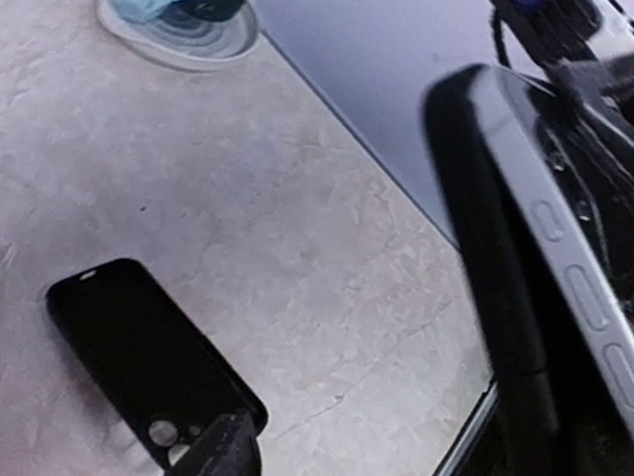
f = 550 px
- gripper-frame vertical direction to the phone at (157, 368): Down.
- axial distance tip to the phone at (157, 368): 150 mm.
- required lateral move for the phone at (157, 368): Left.
